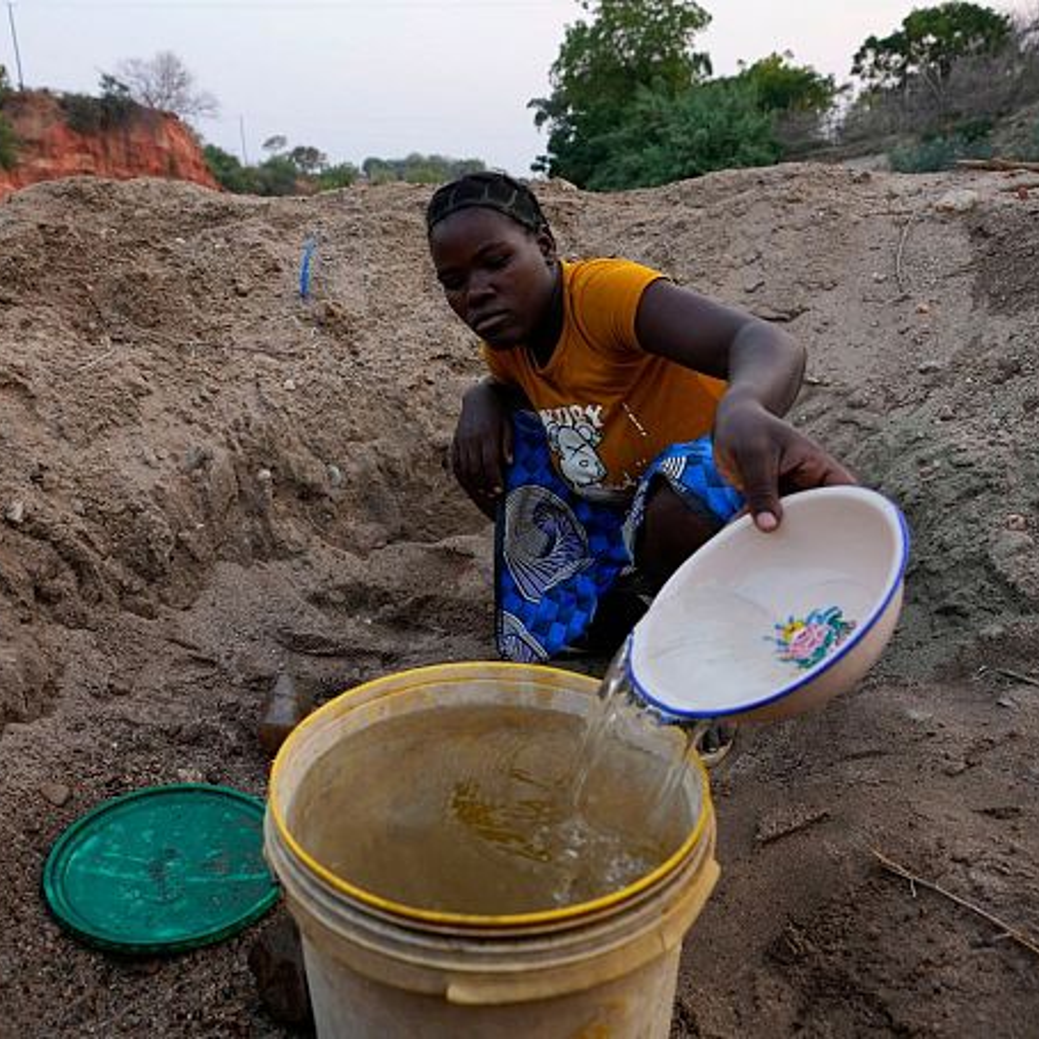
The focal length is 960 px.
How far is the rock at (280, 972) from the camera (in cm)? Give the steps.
Edges: (278, 909), (302, 1036)
Actual span ~ 22.1 cm
Span in pixels = sqrt((302 - 278)**2 + (1036 - 909)**2) = 129 px
Distance = focal length * actual span / span in pixels = 960 * 22.1 / 129 = 164.5 cm
